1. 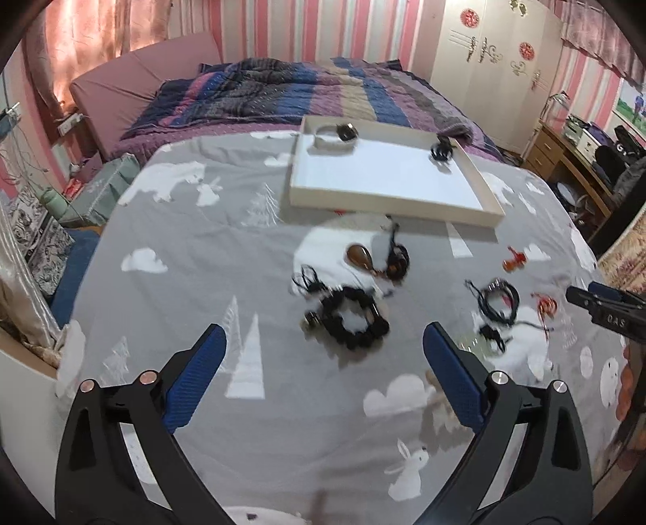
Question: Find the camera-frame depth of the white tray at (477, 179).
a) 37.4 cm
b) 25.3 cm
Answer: a) 37.4 cm

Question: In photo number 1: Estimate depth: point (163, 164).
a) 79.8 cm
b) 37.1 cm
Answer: b) 37.1 cm

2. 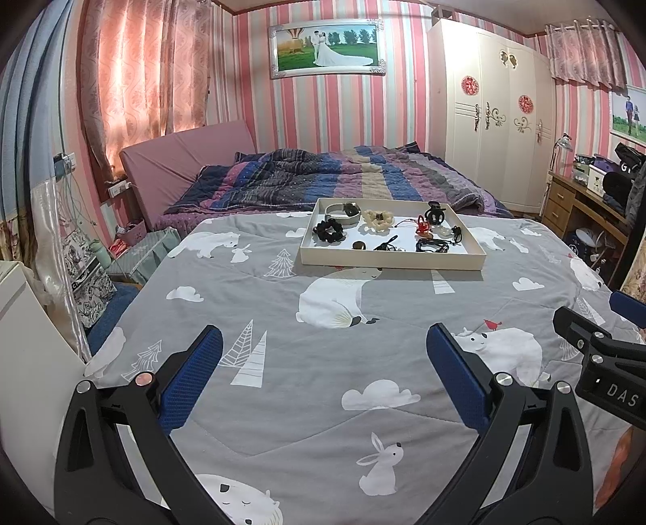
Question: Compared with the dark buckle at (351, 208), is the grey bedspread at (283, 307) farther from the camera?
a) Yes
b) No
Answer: b) No

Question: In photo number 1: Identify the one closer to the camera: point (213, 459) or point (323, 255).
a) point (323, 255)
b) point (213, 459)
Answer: b) point (213, 459)

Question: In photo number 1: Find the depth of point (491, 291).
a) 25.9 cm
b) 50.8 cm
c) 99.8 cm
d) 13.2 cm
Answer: a) 25.9 cm

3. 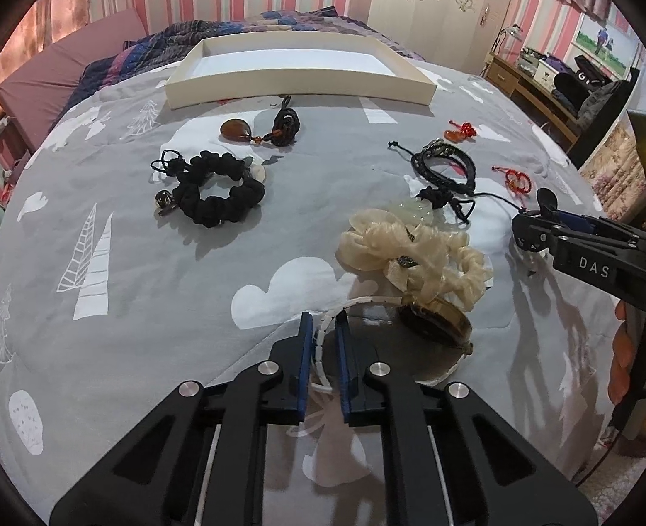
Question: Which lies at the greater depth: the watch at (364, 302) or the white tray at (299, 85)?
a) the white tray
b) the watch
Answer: a) the white tray

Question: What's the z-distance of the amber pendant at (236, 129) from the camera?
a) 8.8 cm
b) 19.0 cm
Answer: b) 19.0 cm

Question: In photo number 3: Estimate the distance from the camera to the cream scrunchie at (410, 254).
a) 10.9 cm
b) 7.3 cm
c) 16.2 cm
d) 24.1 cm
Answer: a) 10.9 cm

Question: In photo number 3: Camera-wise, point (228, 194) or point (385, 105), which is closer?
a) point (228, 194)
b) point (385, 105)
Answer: a) point (228, 194)

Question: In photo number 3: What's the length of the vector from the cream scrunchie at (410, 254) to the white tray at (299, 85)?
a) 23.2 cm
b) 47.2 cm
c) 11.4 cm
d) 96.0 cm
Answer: a) 23.2 cm

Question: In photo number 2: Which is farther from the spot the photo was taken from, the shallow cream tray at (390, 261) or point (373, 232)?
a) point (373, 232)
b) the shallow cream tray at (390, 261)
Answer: a) point (373, 232)

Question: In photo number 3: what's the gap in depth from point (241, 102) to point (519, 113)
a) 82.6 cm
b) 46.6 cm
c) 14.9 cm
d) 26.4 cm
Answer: c) 14.9 cm

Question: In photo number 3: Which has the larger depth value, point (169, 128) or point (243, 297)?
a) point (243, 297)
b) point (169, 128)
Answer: b) point (169, 128)

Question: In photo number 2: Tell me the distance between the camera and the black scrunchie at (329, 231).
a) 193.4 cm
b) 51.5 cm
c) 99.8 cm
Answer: b) 51.5 cm

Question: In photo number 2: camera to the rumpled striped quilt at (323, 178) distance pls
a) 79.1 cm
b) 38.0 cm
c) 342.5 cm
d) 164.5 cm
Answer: d) 164.5 cm

